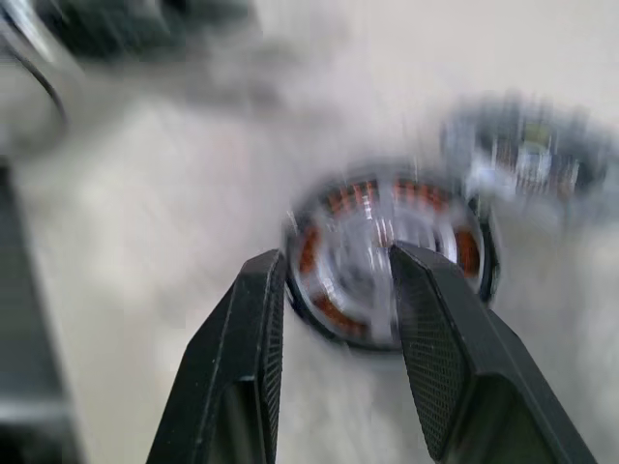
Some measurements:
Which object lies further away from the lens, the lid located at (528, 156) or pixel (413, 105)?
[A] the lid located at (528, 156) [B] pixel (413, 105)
B
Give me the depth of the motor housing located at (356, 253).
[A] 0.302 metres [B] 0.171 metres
B
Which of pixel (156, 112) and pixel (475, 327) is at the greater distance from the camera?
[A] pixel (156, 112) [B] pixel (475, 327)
A
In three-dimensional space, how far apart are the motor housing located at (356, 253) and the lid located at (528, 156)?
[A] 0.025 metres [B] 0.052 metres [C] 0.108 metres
C
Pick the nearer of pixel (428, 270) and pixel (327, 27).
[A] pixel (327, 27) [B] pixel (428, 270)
B
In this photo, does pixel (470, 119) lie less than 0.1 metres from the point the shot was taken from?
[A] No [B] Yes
A
